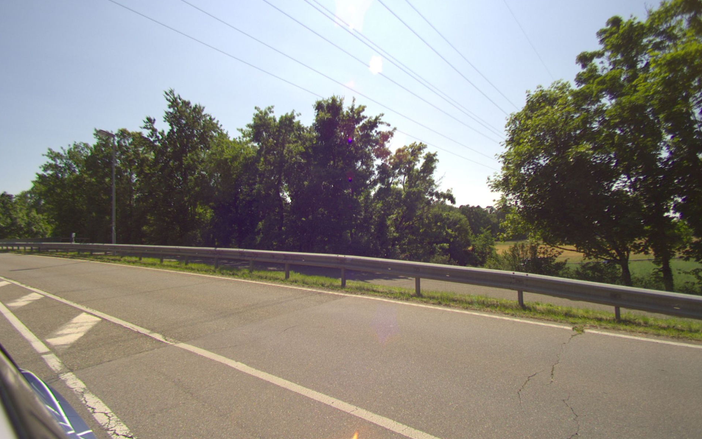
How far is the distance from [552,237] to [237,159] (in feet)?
46.2

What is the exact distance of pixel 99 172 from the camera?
2988 centimetres

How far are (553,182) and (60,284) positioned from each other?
582 inches

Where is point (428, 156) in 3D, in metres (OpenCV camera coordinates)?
(3.63, -2.85, 17.23)

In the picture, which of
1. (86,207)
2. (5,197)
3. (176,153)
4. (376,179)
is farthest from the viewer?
(5,197)

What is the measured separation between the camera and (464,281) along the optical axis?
6.91m

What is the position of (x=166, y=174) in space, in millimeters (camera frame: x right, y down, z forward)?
(-14342, -3395, 28342)

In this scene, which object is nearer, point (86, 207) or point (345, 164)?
point (345, 164)

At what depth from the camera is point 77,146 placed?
36.9m

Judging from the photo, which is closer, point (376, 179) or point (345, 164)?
point (376, 179)

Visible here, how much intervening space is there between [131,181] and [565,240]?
1271 inches

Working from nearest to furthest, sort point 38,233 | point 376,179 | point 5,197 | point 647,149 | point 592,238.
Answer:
point 647,149
point 592,238
point 376,179
point 38,233
point 5,197

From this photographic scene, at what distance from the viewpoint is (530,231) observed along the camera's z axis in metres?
14.8

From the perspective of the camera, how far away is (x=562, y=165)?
11.7 m

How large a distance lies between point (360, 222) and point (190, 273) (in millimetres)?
7595

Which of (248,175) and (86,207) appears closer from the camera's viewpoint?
(248,175)

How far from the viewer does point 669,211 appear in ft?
35.6

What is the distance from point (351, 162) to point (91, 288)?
1008cm

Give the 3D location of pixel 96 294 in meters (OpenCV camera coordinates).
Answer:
(-6.09, 1.74, 8.70)

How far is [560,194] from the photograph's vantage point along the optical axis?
37.0 ft

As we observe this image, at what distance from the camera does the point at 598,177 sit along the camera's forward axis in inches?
466

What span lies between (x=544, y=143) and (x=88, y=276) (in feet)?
51.8

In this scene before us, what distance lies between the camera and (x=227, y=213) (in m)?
21.8
